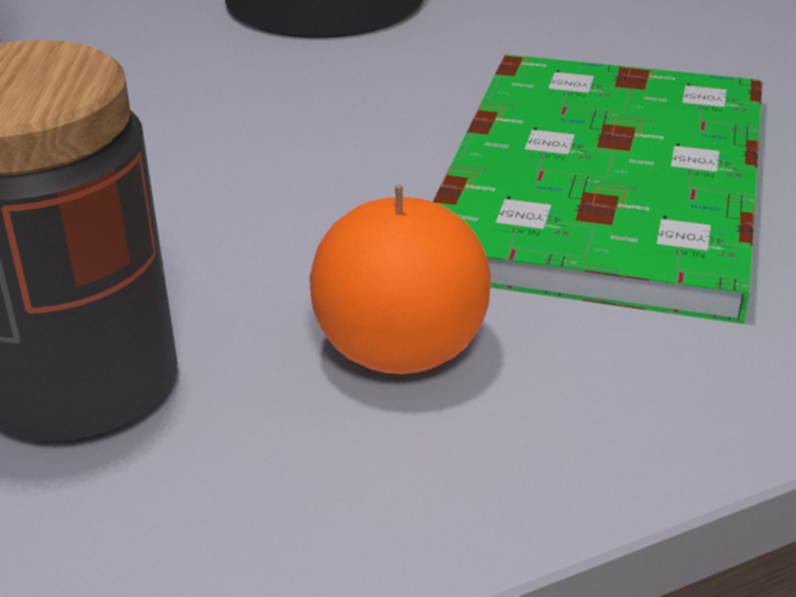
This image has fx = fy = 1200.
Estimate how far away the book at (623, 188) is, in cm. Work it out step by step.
Real span ≈ 12.7 cm
Opposite edges: (447, 171), (755, 202)
Span in the image = sqrt((755 - 447)^2 + (202 - 171)^2) = 310 px
Depth = focal length * real span / span in the image = 1200 * 12.7 / 310 = 49.2 cm
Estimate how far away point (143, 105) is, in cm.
59.4
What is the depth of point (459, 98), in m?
0.597
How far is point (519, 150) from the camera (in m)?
0.521
